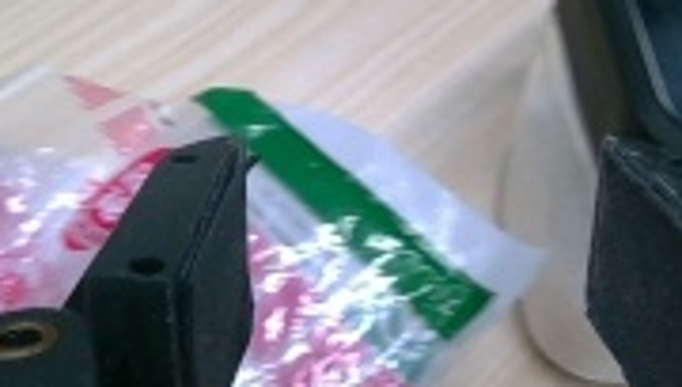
The point at (676, 313) or the point at (430, 225), farther from camera?
point at (430, 225)
whats closer to the camera the point at (183, 339) or the point at (392, 358)
point at (183, 339)
Answer this for the image: the point at (17, 362) closer to the camera than the point at (619, 13)?
yes
Compute the depth of the point at (653, 225) in camera coordinates. (in inches)
3.5
How far from the point at (653, 225) is the point at (619, 13)? (in inches)
2.5
how far is the point at (17, 362) from the point at (676, 313) in real life
(in inches)
2.5
Measure the straight-line distance from the point at (430, 225) to the point at (183, 339). (in inches)
3.3
